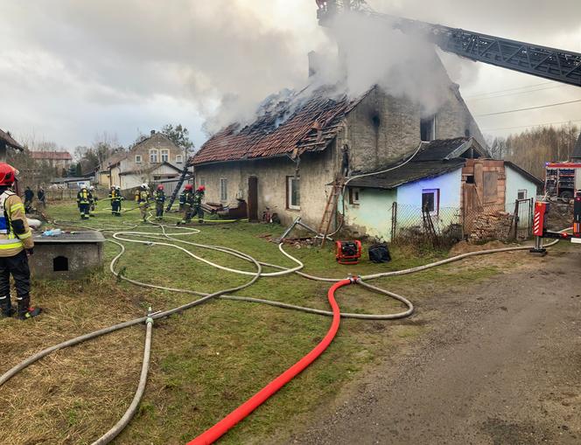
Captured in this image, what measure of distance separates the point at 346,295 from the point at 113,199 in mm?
15615

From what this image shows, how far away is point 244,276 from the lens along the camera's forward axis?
7.97 metres

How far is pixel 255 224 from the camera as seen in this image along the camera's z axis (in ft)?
52.0

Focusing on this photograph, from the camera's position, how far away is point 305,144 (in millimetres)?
13109

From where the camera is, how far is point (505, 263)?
29.2 ft

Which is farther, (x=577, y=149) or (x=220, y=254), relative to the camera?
(x=577, y=149)

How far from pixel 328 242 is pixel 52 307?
777cm

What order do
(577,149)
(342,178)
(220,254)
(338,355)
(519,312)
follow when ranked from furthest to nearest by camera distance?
(577,149) → (342,178) → (220,254) → (519,312) → (338,355)

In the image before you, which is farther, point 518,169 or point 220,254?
point 518,169

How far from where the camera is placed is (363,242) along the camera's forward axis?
452 inches

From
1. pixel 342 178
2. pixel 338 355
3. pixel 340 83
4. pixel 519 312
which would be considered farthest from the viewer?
pixel 340 83

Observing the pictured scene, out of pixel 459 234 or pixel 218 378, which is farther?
pixel 459 234

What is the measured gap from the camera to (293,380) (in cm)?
393

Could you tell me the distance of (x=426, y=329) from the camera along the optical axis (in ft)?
17.4

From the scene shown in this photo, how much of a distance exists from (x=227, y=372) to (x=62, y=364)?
1670 millimetres

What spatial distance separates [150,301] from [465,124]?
46.8ft

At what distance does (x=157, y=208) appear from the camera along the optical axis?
1752 centimetres

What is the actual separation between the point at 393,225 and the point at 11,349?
872 cm

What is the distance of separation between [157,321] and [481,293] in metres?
5.31

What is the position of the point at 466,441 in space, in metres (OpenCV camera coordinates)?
(1.34, 1.67, 3.01)

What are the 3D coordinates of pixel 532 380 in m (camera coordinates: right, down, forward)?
(2.37, 1.55, 3.88)

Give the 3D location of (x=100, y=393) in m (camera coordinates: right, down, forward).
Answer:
(-1.72, 1.55, 3.57)

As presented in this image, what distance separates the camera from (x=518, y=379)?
390cm
